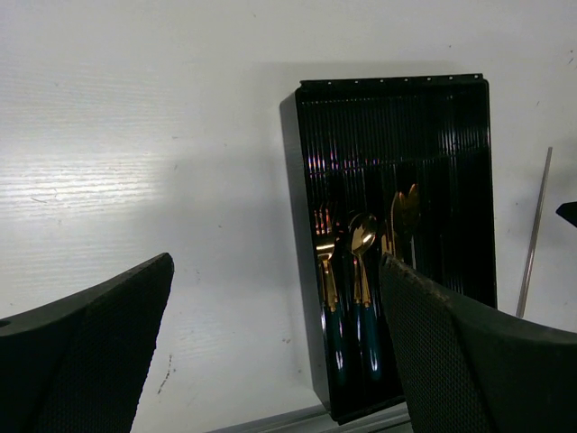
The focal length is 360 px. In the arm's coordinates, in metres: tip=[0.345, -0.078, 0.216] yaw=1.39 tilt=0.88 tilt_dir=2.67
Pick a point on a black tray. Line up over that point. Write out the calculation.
Black tray: pixel (373, 137)
Where the gripper would land: (214, 226)
Offset right in the image ≈ 0.166 m
Offset up in the image ≈ 0.093 m
Image right, in the arm's axes = (cos(yaw), sin(yaw)) = (cos(1.39), sin(1.39)) = (0.180, 0.984)
Image up, in the arm's axes = (-sin(yaw), cos(yaw)) = (-0.984, 0.180)
Move = offset right × image right + offset up × image up = 0.166 × (0.180, 0.984) + 0.093 × (-0.984, 0.180) = (-0.062, 0.180) m
Goal = tip + move = (0.345, -0.078) + (-0.062, 0.180) = (0.283, 0.102) m
Distance to move = √((-0.062)² + 0.180²) = 0.190 m
Lined up already (within 0.02 m)? 0.190 ≥ 0.02, so no
